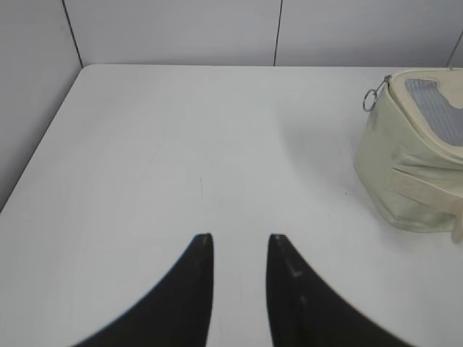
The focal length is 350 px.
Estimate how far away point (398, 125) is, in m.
0.39
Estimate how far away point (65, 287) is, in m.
0.38
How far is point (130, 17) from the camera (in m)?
0.67
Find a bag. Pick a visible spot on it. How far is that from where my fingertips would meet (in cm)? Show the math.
Where the fingertips would meet: at (239, 266), depth ~ 12.0 cm
Bag: at (412, 152), depth ~ 36.9 cm
Forward = object depth - fingertip depth = 36.9 - 12.0 = 24.9 cm
Right of the fingertips ~ 18.4 cm
Down from the fingertips ~ -4.5 cm
Straight-line distance = sqrt(forward**2 + right**2 + down**2) = sqrt(24.9**2 + 18.4**2 + (-4.5)**2) = 31.3 cm
